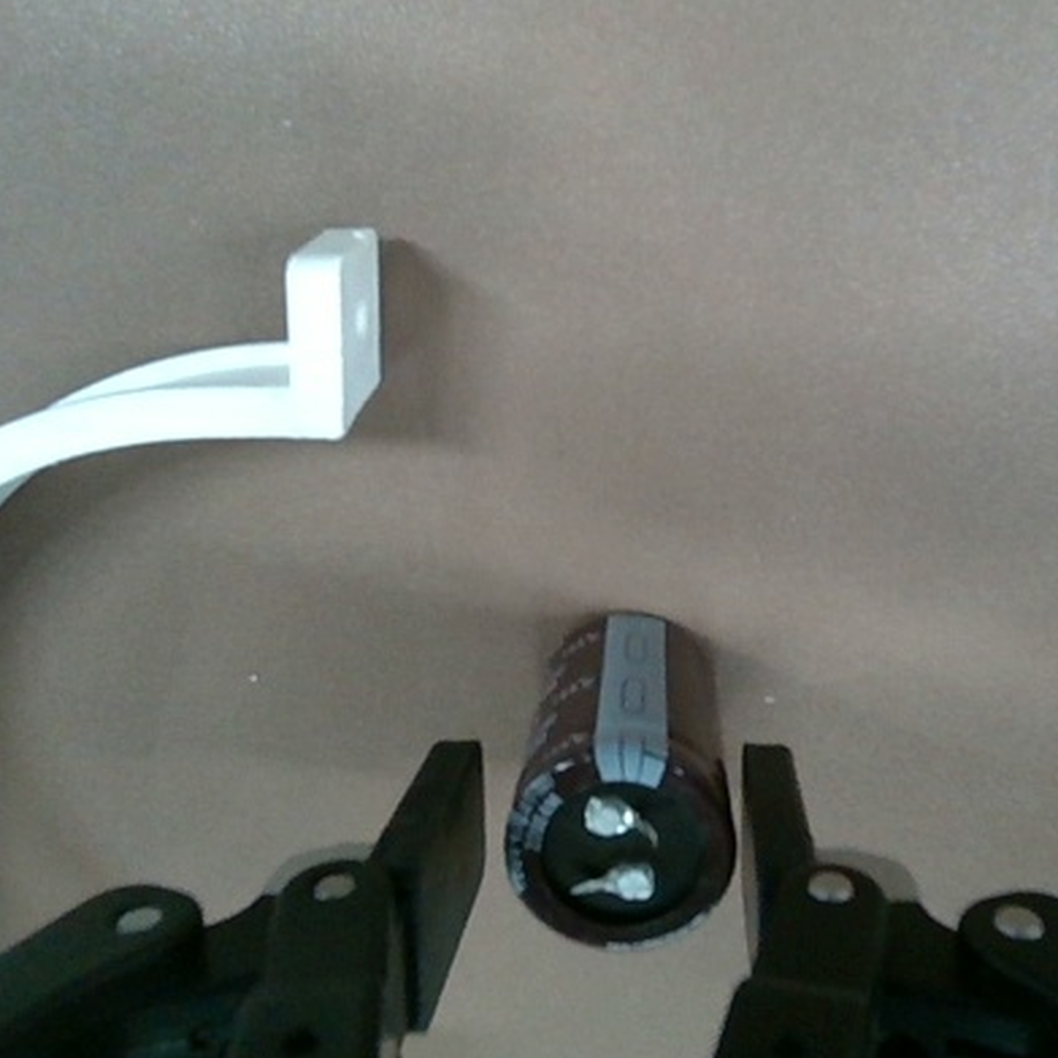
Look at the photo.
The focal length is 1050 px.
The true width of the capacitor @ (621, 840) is 0.026 m.
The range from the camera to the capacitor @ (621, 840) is 0.128 m.
